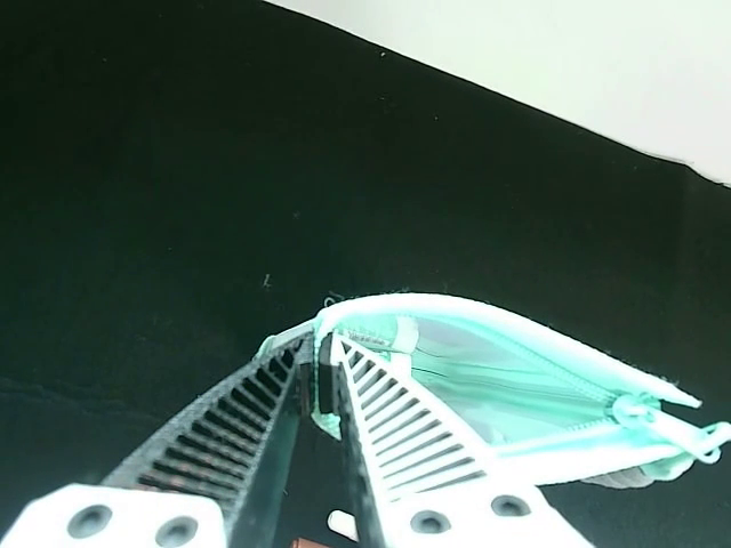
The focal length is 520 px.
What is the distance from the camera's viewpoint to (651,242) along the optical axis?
0.35m

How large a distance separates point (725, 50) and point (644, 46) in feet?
0.20

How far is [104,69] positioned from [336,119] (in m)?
0.13

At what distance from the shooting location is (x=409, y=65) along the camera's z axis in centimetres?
31.8

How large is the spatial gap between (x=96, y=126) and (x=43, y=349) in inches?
4.58

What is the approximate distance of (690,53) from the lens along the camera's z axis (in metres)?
0.37

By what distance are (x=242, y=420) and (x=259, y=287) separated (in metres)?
0.19

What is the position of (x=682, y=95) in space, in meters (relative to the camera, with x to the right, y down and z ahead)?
(0.233, -0.122, 0.369)

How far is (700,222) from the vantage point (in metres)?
0.37

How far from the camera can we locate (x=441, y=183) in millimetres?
317

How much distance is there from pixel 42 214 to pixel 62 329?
0.06 metres

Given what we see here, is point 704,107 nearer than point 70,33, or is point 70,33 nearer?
point 70,33

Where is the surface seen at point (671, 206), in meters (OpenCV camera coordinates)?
(0.219, -0.042, 0.360)

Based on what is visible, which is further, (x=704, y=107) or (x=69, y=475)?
(x=704, y=107)

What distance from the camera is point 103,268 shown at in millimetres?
266

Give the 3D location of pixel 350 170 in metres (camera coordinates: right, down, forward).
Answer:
(-0.002, -0.056, 0.303)

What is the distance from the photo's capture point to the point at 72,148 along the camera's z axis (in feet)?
0.88

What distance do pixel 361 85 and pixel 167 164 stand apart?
0.12 meters

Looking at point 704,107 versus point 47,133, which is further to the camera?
point 704,107

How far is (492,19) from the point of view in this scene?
33.5 centimetres

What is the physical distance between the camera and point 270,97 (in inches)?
11.61
